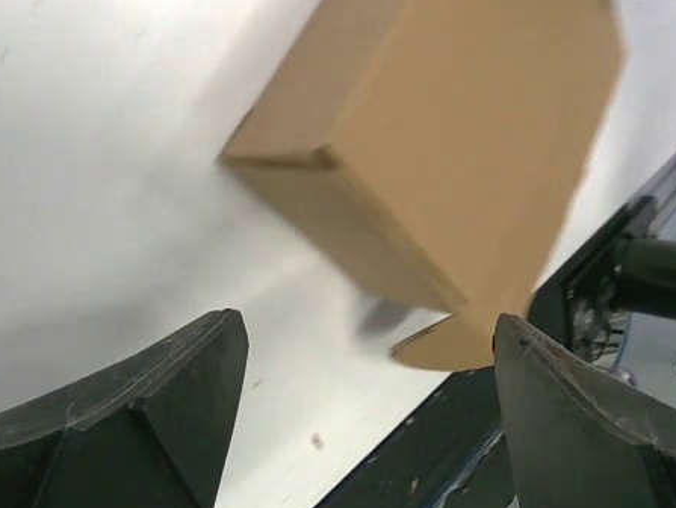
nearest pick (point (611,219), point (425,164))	point (425,164)
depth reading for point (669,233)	58.8 centimetres
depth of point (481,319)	22.4 centimetres
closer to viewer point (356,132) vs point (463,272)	point (356,132)
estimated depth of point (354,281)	24.5 centimetres
